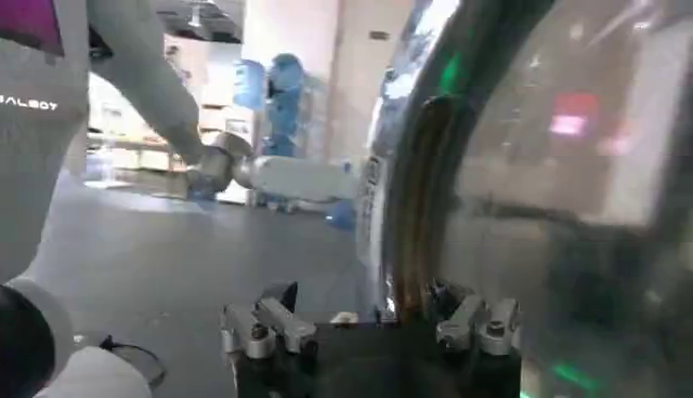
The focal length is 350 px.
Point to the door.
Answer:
[541,184]

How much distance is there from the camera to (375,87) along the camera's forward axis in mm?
3243
